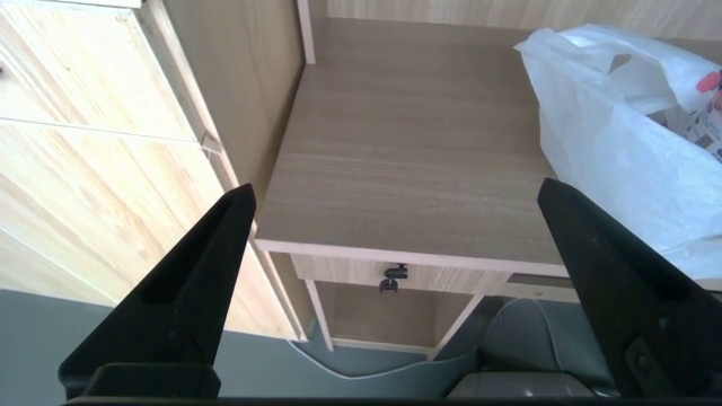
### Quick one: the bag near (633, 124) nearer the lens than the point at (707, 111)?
yes

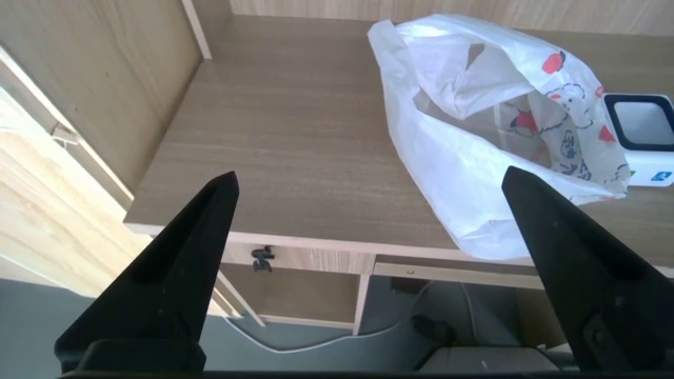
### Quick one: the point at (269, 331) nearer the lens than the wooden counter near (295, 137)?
no

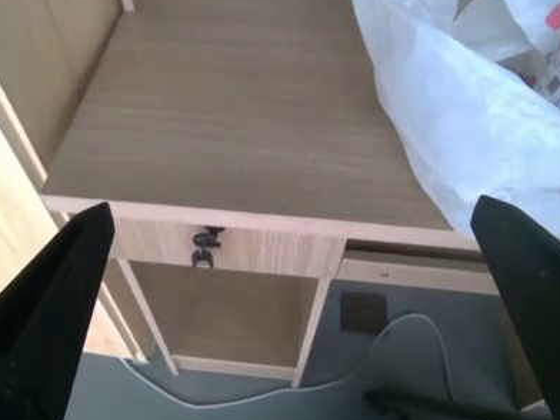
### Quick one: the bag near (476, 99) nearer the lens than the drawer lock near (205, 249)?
yes

